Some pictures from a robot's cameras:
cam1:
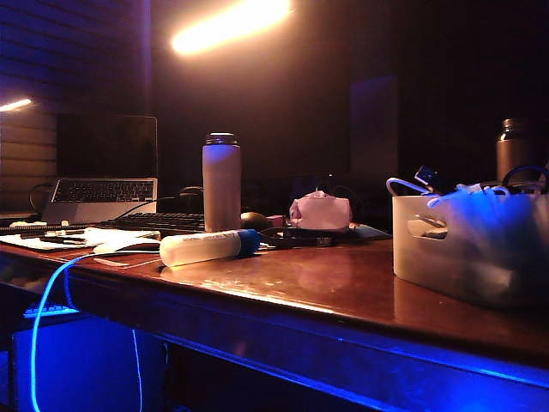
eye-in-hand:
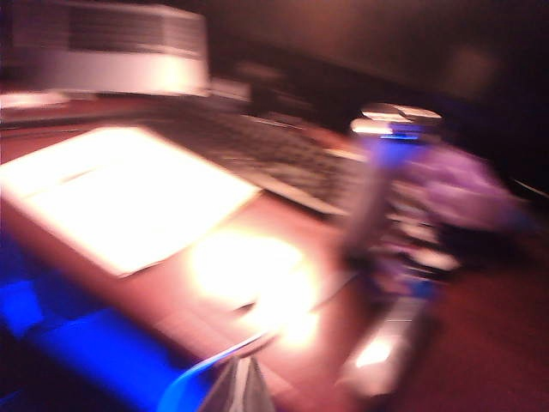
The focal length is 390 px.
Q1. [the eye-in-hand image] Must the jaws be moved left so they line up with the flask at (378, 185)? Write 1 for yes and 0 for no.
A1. 0

